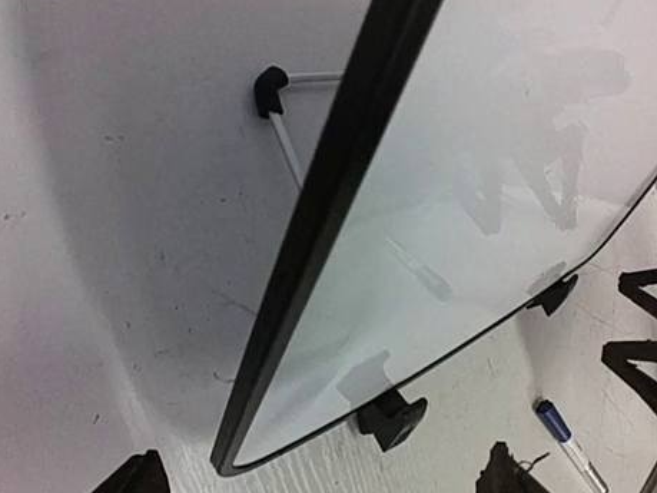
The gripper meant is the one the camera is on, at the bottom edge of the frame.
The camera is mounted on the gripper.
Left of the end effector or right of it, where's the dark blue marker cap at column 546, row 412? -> Right
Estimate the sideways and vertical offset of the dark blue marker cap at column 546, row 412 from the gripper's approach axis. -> Right 0.144 metres, down 0.142 metres
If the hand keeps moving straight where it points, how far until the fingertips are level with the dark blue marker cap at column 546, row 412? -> 0.144 metres
